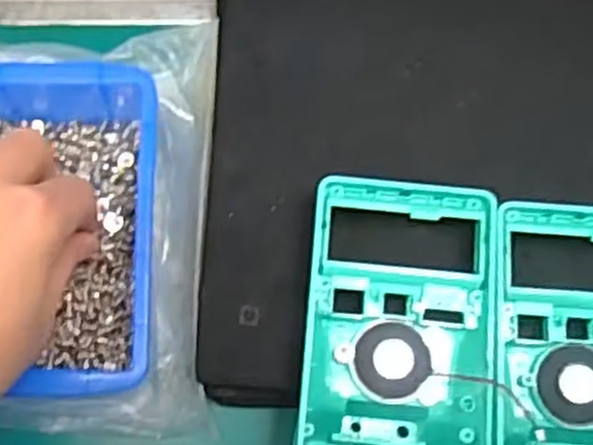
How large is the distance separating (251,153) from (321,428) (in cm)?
13.4

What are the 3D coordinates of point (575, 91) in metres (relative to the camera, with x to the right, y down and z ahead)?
(0.139, -0.065, 0.393)

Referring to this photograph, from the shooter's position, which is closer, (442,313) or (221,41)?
(442,313)

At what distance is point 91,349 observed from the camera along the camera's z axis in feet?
1.133

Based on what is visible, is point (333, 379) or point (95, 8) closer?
point (333, 379)

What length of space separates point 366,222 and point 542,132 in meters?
0.107

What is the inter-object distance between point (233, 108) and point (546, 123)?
0.158m

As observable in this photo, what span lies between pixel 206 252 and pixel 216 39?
0.368 feet

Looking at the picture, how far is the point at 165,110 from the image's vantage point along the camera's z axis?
0.377m

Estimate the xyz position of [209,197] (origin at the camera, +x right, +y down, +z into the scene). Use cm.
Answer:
(-4.2, -1.1, 36.2)

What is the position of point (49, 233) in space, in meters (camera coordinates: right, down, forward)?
(-0.091, 0.004, 0.272)

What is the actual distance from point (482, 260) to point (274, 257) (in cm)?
9.2

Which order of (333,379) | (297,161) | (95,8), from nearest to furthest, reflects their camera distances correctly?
(333,379) < (297,161) < (95,8)

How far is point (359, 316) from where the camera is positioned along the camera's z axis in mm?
335

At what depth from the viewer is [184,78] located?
0.390 metres

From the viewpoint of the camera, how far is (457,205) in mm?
347

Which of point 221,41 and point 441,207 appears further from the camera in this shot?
point 221,41

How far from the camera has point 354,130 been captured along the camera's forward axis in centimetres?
37.9

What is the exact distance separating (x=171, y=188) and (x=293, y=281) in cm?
8.5

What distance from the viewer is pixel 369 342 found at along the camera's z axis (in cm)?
33.5

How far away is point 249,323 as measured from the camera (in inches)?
13.47

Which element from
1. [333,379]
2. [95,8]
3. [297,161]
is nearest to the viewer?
[333,379]

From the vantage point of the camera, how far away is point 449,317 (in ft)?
1.104
